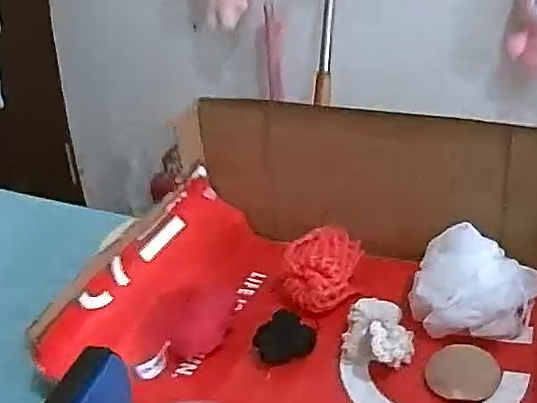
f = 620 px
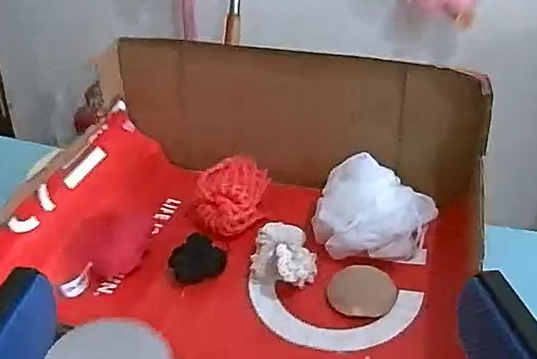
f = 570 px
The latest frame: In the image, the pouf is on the right.
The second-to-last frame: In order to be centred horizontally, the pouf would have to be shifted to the left.
